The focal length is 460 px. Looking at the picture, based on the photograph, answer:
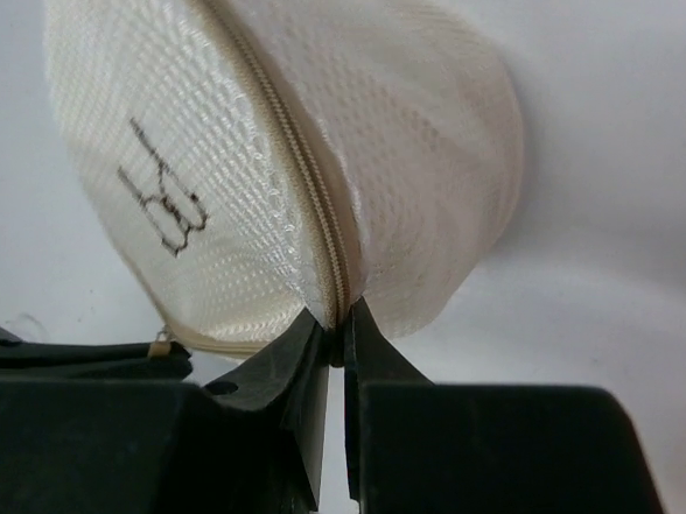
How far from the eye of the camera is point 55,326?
0.446 meters

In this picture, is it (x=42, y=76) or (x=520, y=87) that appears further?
(x=42, y=76)

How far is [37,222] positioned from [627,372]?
1.582 feet

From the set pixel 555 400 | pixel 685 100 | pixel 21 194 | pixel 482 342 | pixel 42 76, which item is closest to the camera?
pixel 555 400

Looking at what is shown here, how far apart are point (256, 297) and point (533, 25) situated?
19.9 centimetres

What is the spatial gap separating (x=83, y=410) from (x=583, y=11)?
0.270 meters

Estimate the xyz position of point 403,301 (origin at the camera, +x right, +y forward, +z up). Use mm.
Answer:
(23, 179, -17)

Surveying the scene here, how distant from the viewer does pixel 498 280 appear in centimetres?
26.4

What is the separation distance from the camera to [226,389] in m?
0.074

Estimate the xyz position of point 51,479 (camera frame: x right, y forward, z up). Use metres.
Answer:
(-0.019, 0.031, -0.015)

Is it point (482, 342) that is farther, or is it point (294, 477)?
point (482, 342)

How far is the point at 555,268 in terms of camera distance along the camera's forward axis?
250 millimetres

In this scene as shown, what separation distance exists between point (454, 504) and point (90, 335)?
1.531 feet

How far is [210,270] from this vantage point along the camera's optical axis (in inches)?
7.03

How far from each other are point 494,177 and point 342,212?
121 mm

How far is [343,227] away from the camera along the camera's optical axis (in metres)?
0.117

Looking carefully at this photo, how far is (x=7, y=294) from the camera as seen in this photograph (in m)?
0.469

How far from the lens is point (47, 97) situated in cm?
39.1

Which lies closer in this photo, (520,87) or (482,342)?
(520,87)

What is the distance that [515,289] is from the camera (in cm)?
26.1

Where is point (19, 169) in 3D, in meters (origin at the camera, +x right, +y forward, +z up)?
(-0.297, 0.424, 0.081)

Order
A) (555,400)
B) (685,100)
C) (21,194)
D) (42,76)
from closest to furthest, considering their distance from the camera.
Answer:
(555,400) → (685,100) → (42,76) → (21,194)

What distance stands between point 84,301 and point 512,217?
375 millimetres
